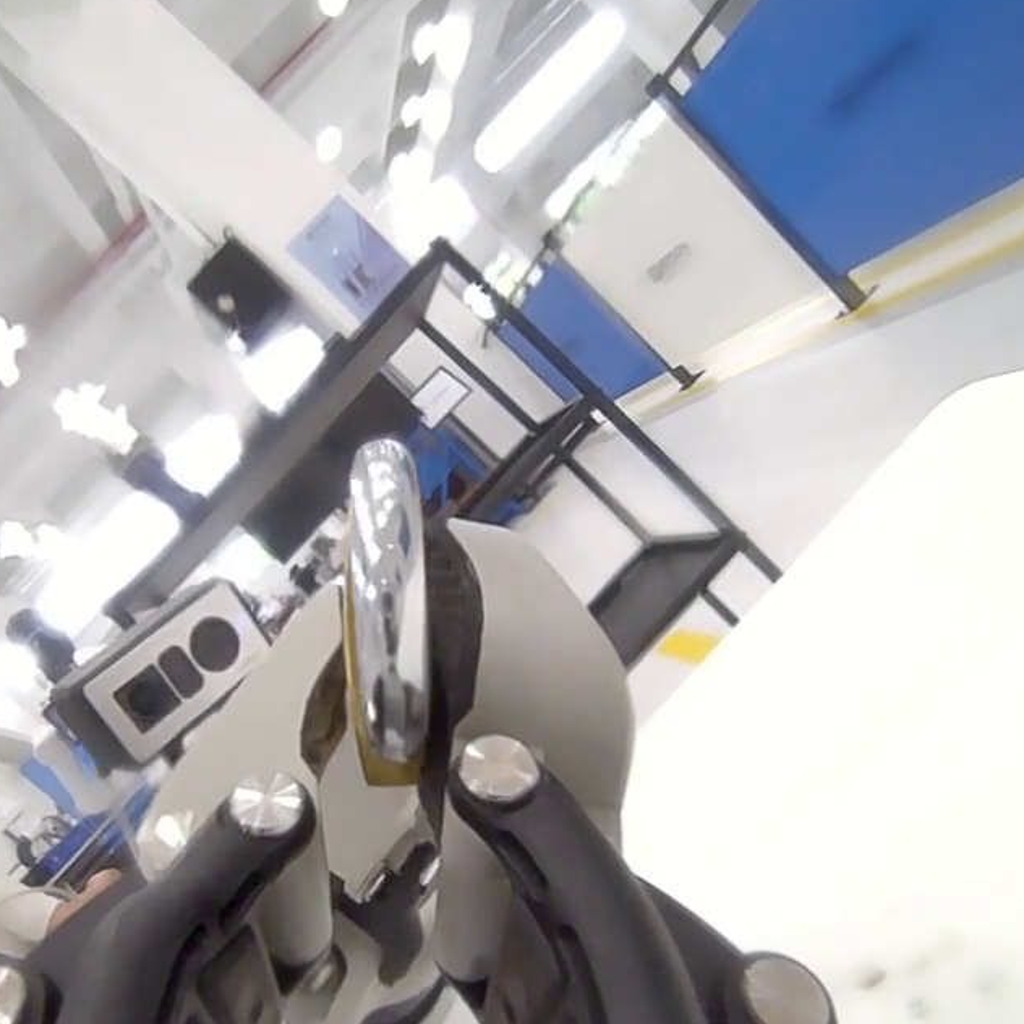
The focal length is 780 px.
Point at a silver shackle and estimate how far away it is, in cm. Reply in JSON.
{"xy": [381, 541], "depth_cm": 10.4}
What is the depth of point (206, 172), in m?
3.204
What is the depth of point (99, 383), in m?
5.198
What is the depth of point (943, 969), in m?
0.286
